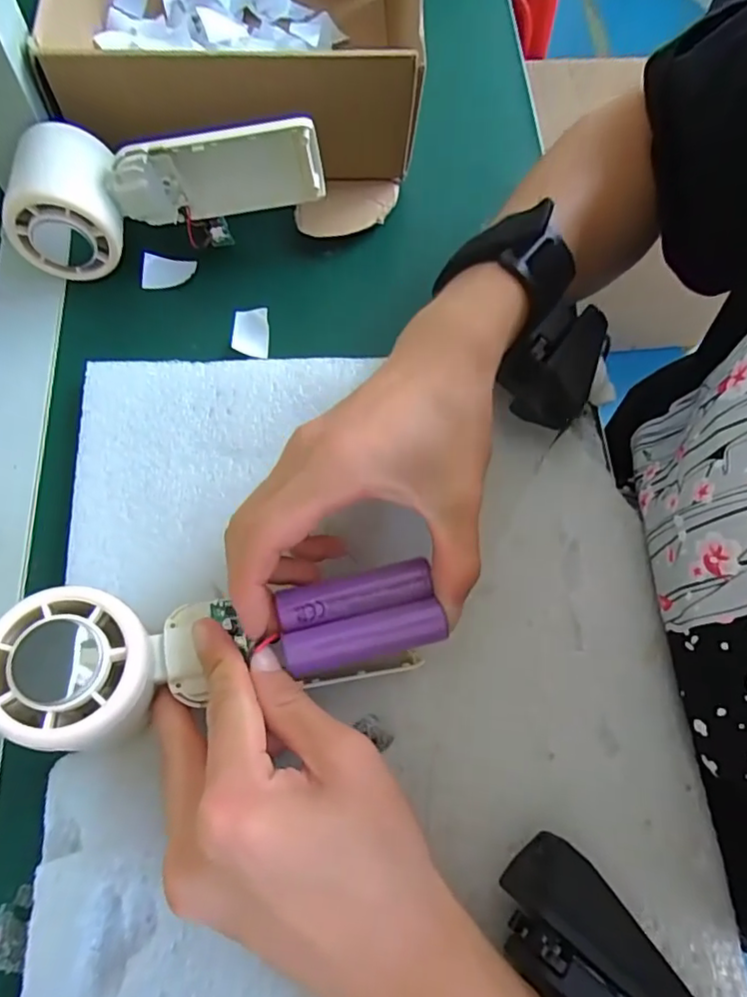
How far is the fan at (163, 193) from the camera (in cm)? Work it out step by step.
Edge pixels: (1, 203), (324, 197)
Actual size ≈ 17.3 cm
Size in pixels = √((324 − 1)² + (203 − 197)²) = 323 px
Focal length ≈ 560 px
Depth = focal length × actual size ÷ size in pixels = 560 × 17.3 ÷ 323 = 30.0 cm
